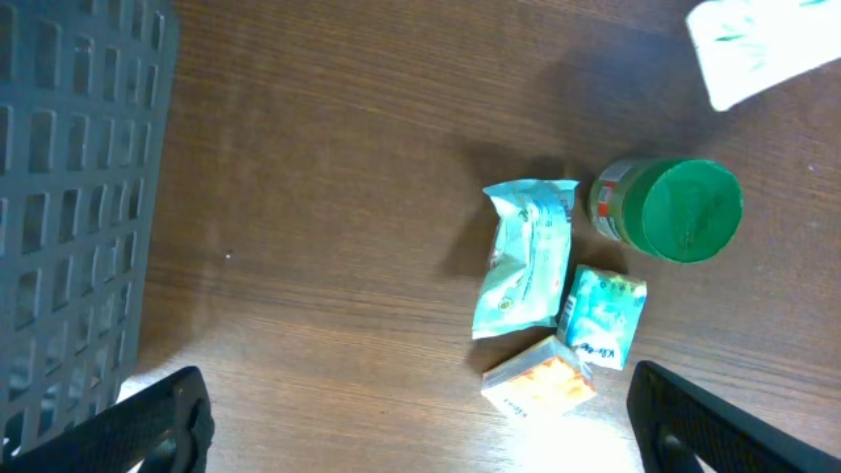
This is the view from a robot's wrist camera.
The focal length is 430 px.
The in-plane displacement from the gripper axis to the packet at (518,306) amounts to 72 millimetres to the right and 114 millimetres down.
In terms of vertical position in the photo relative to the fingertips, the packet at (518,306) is further up.
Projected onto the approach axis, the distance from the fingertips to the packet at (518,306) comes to 192 millimetres.
